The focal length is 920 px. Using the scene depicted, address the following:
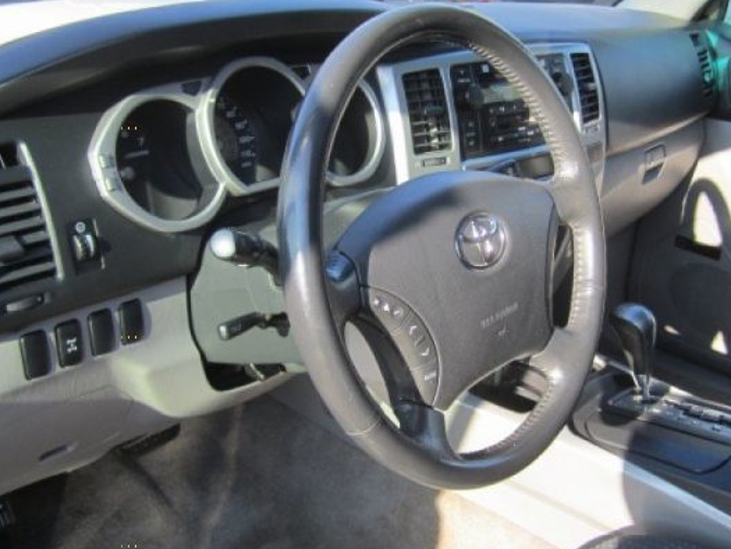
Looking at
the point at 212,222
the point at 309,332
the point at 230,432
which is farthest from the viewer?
the point at 230,432

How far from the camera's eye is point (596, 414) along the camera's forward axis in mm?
1898

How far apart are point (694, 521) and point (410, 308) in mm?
713

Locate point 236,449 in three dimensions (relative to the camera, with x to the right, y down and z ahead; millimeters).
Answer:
(-345, 466, 2482)

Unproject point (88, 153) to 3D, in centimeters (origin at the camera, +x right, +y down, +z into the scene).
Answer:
(-44, -19, 147)

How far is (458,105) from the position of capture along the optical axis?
78.6 inches

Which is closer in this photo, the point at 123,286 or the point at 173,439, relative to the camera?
the point at 123,286

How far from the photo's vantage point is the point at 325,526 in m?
2.30

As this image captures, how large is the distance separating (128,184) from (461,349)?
655mm

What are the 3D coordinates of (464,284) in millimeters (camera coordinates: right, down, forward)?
(142, 15, 1316)

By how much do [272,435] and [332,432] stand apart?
18cm

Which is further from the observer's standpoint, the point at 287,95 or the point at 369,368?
the point at 287,95

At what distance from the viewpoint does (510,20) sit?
2.35 m

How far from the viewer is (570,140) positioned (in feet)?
4.88

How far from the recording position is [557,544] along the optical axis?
191cm

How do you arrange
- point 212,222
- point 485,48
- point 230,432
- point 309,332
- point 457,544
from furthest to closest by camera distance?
point 230,432 → point 457,544 → point 212,222 → point 485,48 → point 309,332

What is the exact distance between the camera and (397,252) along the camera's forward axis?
1258 mm

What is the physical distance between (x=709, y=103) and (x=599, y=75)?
67cm

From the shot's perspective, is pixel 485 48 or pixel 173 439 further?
pixel 173 439

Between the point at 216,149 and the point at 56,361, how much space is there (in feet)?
1.44

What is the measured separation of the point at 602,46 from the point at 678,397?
40.1 inches

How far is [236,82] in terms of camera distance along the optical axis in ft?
5.52

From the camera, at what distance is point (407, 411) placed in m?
1.29
